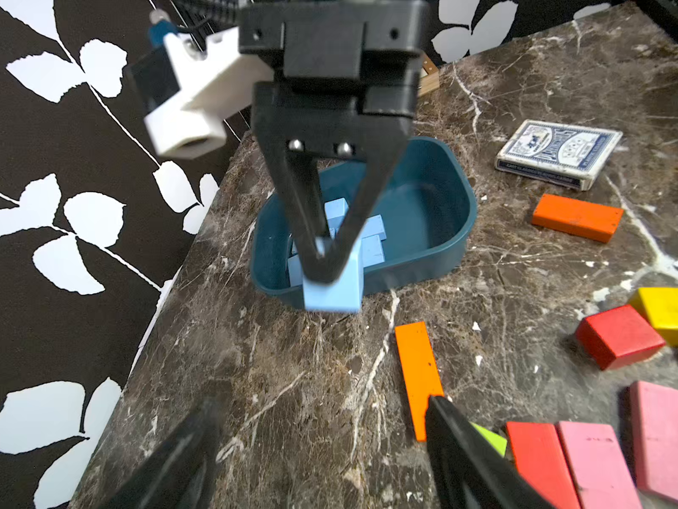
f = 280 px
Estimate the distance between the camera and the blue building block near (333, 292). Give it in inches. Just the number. 5.6
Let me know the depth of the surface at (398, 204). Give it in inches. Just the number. 15.1
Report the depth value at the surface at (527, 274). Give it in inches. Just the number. 11.2
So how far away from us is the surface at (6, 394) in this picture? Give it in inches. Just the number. 11.7
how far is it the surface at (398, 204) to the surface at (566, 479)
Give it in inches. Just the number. 11.0
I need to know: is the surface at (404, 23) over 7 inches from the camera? No
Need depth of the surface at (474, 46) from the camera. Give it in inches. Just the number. 20.3
